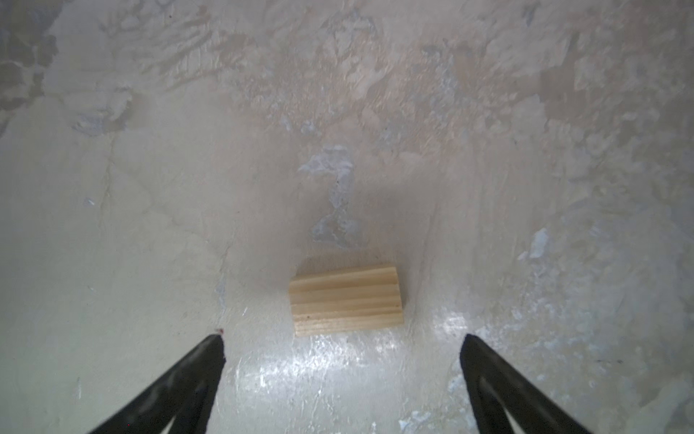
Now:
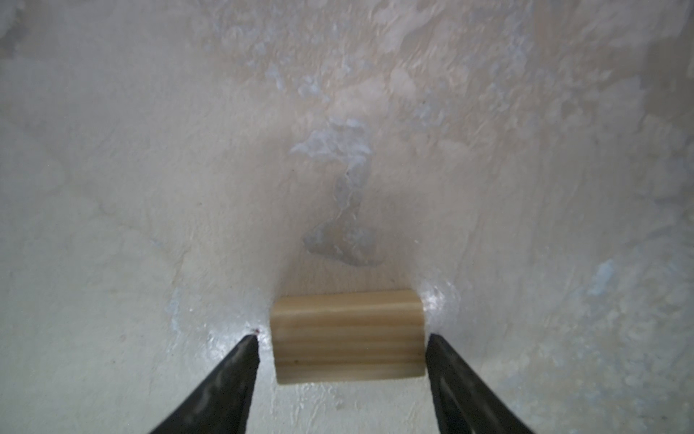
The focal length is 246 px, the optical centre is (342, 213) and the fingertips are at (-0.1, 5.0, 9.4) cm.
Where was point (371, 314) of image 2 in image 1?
[359, 277]
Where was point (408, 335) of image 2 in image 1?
[387, 292]
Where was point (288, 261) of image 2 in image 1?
[300, 248]
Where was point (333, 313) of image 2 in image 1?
[332, 278]
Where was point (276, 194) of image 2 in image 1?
[289, 200]
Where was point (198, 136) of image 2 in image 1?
[237, 166]
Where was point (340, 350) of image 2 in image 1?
[338, 304]
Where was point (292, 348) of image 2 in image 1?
[304, 307]
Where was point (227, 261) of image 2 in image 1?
[257, 251]
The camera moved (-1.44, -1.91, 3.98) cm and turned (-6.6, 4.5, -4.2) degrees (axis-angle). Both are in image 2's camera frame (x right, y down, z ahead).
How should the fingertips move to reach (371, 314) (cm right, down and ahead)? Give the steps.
Same point in image 1: (359, 277)
Lens distortion: small
Without the rotation = (359, 277) rotated by (6.6, -4.5, 4.2) degrees = (336, 248)
Parallax in y = 248 - 314 = -66 px
Pixels from centre = 248 - 213 = 35 px
Depth = (focal length * move down - pixels from centre * move ahead) / parallax = (246 * (-1.91) - 35 * 3.98) / (-66) = (-469.86 - 139.3) / (-66) = -609.16 / (-66) = 9.2 cm
Right of the camera ≈ 1.1 cm
Down from the camera ≈ 3.6 cm
From the fingertips = (right, down, depth) - fingertips = (1.1, 3.6, 9.2) - (-0.1, 5.0, 9.4) = (1.2, -1.4, -0.2) cm
If I closed now, would that point be between the fingertips? maybe
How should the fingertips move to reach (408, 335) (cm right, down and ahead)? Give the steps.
Same point in image 1: (387, 292)
Lens distortion: small
Without the rotation = (387, 292) rotated by (6.6, -4.5, 4.2) degrees = (362, 263)
Parallax in y = 263 - 335 = -72 px
Pixels from centre = 263 - 213 = 50 px
Depth = (focal length * move down - pixels from centre * move ahead) / parallax = (246 * (-1.91) - 50 * 3.98) / (-72) = (-469.86 - 199) / (-72) = -668.86 / (-72) = 9.3 cm
Right of the camera ≈ 2.5 cm
Down from the camera ≈ 4.3 cm
From the fingertips = (right, down, depth) - fingertips = (2.5, 4.3, 9.3) - (-0.1, 5.0, 9.4) = (2.6, -0.7, -0.1) cm
If I closed now, would that point be between the fingertips? maybe
